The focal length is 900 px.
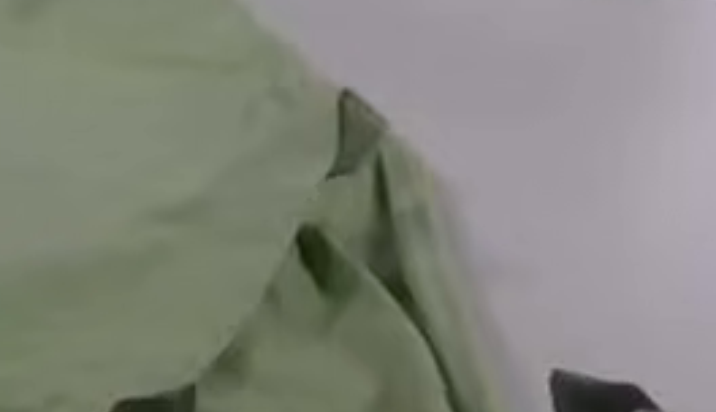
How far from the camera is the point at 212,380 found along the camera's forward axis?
245 millimetres

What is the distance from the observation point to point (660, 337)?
309mm

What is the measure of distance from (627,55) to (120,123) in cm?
30.5

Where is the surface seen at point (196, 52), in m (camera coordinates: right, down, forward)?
(-0.075, -0.071, 0.416)

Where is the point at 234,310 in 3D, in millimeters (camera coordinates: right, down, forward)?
(-36, 30, 261)

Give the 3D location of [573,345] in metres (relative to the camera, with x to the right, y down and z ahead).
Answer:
(0.071, 0.046, 0.297)

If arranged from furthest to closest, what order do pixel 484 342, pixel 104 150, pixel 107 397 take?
pixel 104 150 > pixel 484 342 > pixel 107 397

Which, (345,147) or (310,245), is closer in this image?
(310,245)

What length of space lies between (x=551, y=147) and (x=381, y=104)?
8.1cm

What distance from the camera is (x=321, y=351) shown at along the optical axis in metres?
0.262

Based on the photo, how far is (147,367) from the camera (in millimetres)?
239

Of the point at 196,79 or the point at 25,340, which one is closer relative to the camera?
the point at 25,340

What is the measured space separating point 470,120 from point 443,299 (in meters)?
0.154

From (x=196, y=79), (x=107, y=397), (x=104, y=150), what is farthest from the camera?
(x=196, y=79)

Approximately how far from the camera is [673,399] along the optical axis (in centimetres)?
28.4

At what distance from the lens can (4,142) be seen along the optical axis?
33.4 centimetres

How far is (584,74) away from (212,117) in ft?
0.730

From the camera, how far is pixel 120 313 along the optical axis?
10.07 inches

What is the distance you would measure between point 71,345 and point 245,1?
0.942ft

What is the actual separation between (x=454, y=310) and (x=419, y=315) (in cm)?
1.1

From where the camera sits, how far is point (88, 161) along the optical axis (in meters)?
0.328

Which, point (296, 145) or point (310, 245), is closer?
point (310, 245)

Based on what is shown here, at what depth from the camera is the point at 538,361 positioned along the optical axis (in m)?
0.287
